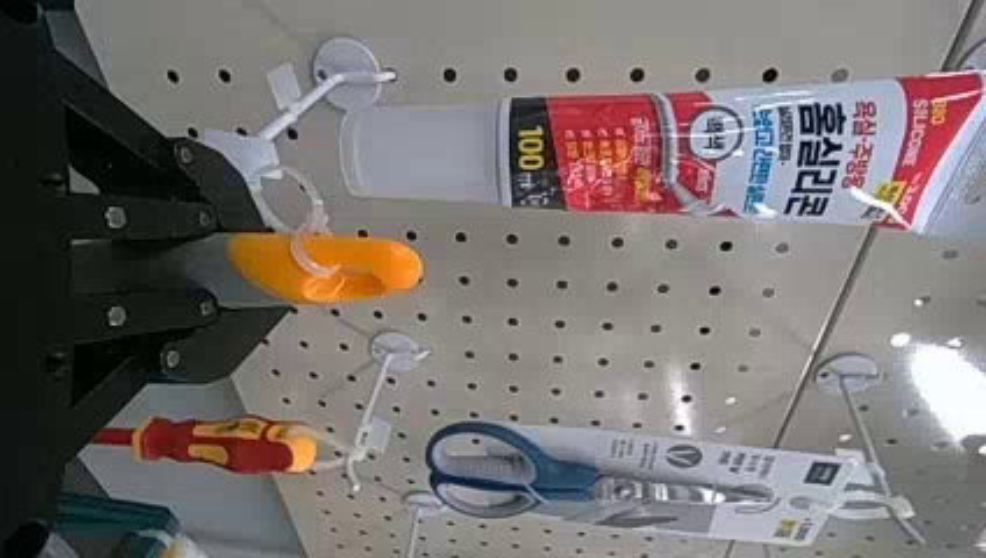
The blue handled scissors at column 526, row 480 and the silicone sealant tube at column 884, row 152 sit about 202 millimeters from each other.
